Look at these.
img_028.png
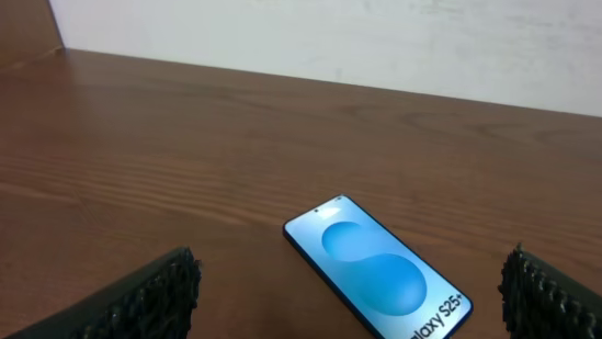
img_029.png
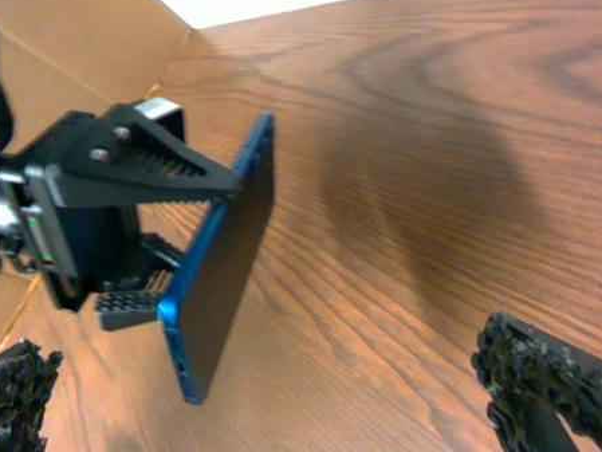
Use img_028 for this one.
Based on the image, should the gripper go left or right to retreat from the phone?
left
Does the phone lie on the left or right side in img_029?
left
